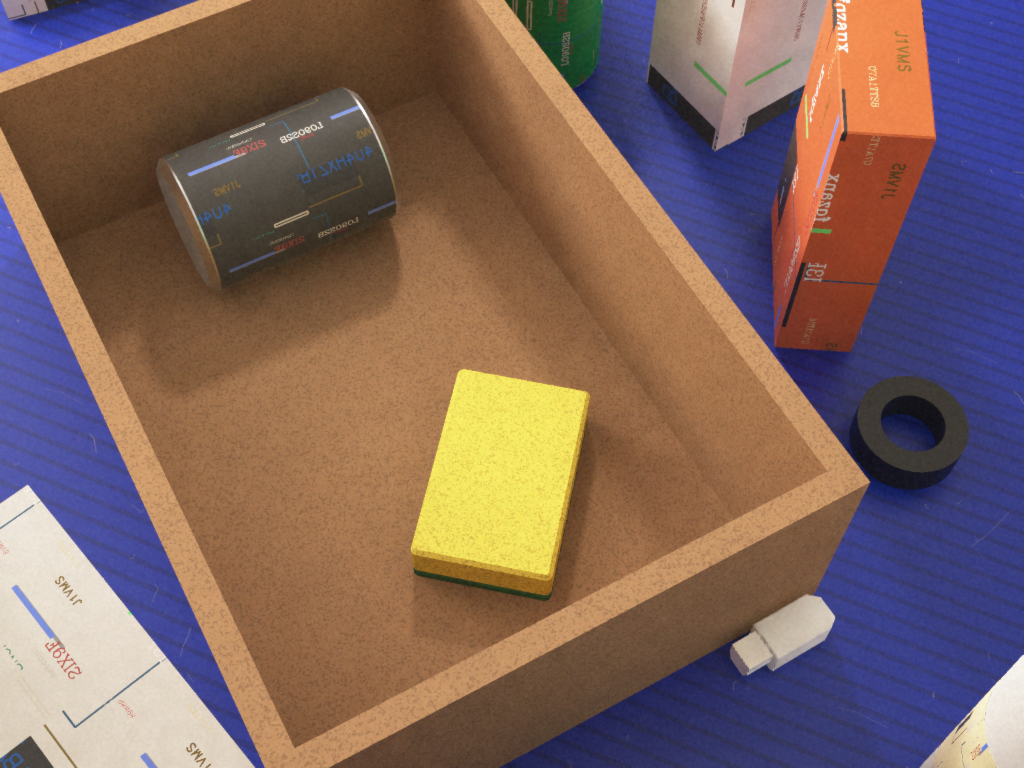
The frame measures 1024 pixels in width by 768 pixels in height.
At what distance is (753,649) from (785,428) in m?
0.114

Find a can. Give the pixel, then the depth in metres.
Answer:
[280, 187], 0.704 metres

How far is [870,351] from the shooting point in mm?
738

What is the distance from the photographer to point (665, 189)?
0.793m

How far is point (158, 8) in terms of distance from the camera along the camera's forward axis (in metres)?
0.863

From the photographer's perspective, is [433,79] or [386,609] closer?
[386,609]

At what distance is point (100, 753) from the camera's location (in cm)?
62.6

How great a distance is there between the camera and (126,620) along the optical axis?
0.658m

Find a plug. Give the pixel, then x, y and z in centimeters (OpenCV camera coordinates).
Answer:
(783, 635), at (12.4, 11.5, 63.8)

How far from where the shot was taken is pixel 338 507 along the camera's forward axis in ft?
2.250

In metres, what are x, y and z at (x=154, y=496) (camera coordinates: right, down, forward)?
(-0.143, 0.045, 0.558)

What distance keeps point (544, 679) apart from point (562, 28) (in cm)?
38.8

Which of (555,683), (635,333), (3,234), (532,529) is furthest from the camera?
(3,234)

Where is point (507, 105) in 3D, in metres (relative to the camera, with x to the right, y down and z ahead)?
(-0.002, -0.144, 0.725)

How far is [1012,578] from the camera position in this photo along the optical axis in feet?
2.206

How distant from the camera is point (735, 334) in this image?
1.968 ft

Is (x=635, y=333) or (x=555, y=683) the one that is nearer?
(x=555, y=683)

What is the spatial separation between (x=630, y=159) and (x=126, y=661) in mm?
389
